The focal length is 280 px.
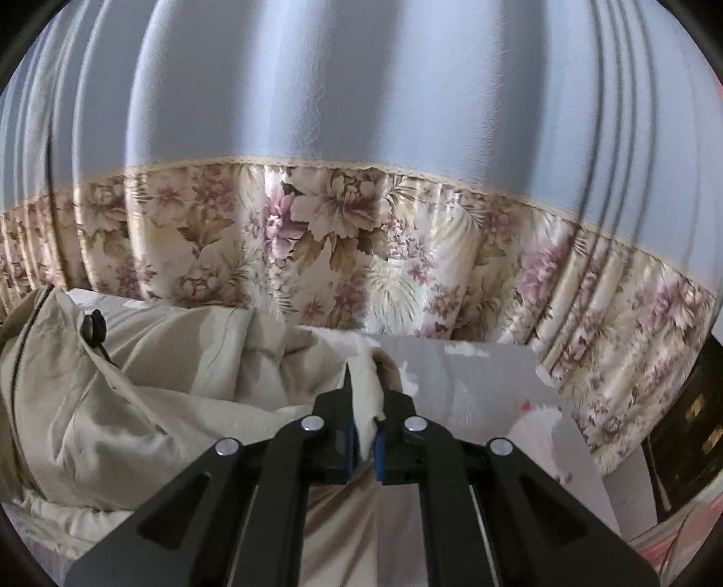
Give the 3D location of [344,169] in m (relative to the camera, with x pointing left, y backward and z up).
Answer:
(0.027, -0.391, 0.194)

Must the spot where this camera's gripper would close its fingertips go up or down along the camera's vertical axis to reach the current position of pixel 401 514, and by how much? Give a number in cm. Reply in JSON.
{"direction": "down", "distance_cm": 16.1}

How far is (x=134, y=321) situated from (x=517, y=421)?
0.508 metres

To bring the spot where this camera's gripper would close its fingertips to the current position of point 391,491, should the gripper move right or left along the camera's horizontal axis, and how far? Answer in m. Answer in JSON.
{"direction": "right", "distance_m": 0.027}

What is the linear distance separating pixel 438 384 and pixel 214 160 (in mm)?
490

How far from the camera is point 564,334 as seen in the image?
0.459 m

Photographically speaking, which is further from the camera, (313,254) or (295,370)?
(313,254)

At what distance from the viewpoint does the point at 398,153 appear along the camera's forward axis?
15.09 inches

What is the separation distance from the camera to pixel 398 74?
0.320 metres

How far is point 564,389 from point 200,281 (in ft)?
3.013

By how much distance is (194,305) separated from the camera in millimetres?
476

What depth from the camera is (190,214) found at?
1.306 feet

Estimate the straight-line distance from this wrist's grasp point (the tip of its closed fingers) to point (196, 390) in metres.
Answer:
0.190

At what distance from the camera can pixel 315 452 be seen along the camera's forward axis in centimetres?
7.2

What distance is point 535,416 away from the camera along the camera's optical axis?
301 mm

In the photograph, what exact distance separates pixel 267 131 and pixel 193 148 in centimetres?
13.4

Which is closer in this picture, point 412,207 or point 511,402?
point 511,402

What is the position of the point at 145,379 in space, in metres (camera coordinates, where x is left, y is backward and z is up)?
(0.200, -0.191, -0.076)

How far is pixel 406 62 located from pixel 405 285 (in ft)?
1.219

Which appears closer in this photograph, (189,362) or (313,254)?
(189,362)

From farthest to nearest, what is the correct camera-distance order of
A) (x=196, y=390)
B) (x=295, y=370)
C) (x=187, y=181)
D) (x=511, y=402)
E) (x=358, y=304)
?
(x=358, y=304)
(x=187, y=181)
(x=511, y=402)
(x=295, y=370)
(x=196, y=390)

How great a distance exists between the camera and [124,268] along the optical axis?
0.470 m

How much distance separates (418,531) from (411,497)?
0.121 ft

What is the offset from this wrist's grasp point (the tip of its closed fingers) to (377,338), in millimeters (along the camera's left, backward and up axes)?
(-22, -293, -28)

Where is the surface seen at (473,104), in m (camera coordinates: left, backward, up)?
(-0.151, -0.288, 0.260)

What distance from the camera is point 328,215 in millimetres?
414

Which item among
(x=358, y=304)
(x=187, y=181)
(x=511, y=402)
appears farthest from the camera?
(x=358, y=304)
